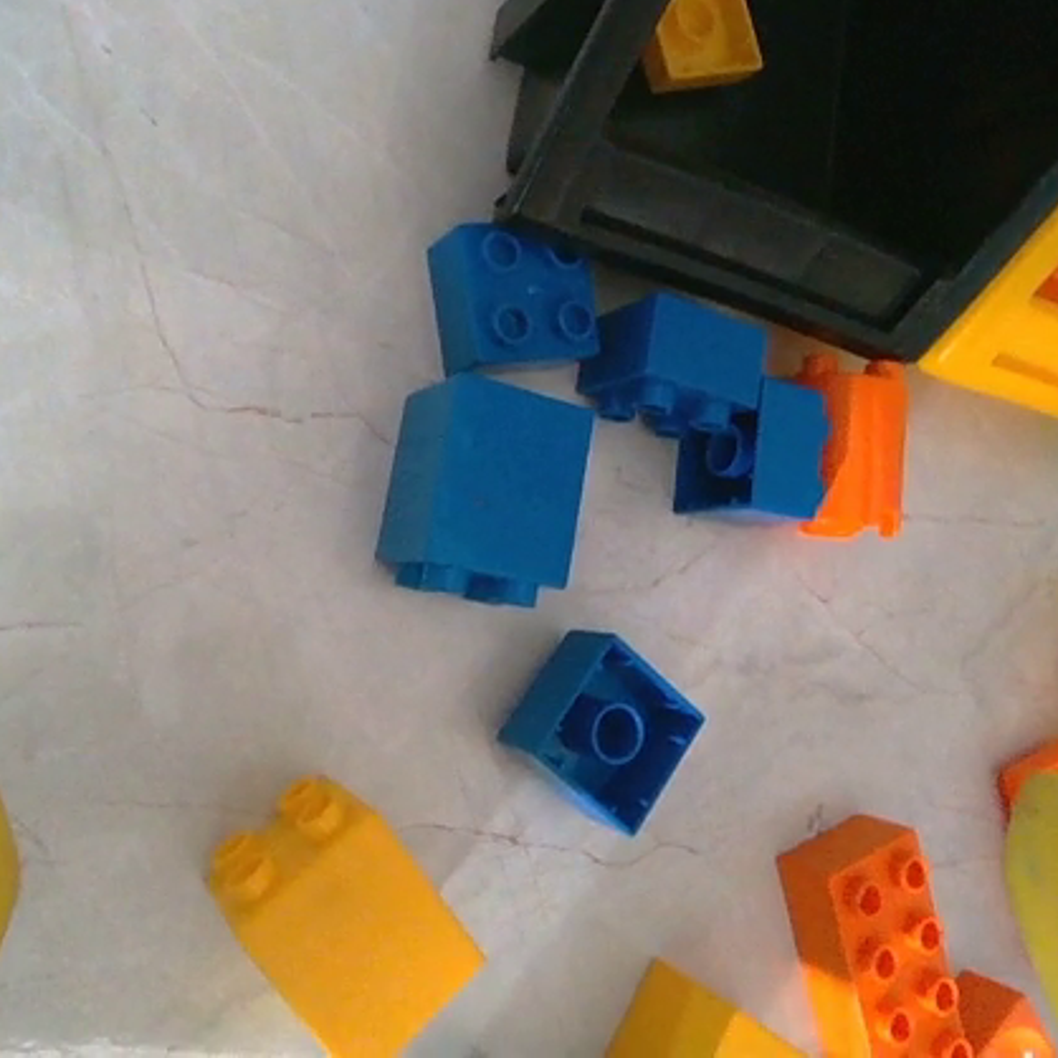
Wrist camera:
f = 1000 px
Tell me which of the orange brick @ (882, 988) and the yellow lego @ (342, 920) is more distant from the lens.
orange brick

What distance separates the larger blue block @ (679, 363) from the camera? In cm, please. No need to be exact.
22

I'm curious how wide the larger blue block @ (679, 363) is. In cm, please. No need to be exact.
4

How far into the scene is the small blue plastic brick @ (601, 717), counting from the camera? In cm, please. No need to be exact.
22

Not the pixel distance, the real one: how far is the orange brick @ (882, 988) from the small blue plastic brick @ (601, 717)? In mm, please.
105

